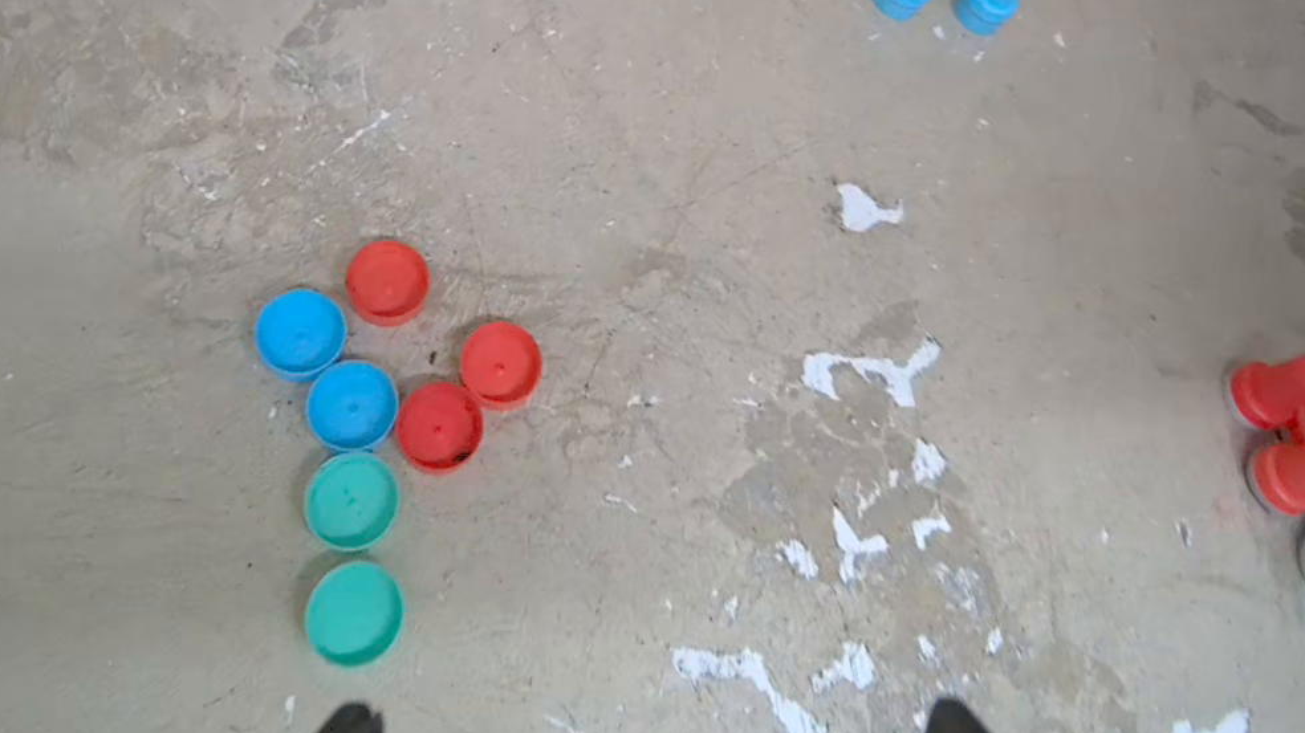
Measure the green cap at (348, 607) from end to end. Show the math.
Actual size ≈ 2.6 cm
Edge pixels: (321, 580), (389, 648)
Size in the image = √((389 − 321)² + (648 − 580)²) = 96 px
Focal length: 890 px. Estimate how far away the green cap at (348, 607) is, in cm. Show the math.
Depth = focal length × actual size / size in the image = 890 × 2.6 / 96 = 24.1 cm
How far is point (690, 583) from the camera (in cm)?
28.4
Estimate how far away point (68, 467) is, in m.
0.248
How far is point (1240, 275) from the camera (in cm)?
41.5
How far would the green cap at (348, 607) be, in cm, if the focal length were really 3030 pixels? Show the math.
Depth = focal length × actual size / size in the image = 3030 × 2.6 / 96 = 82.1 cm
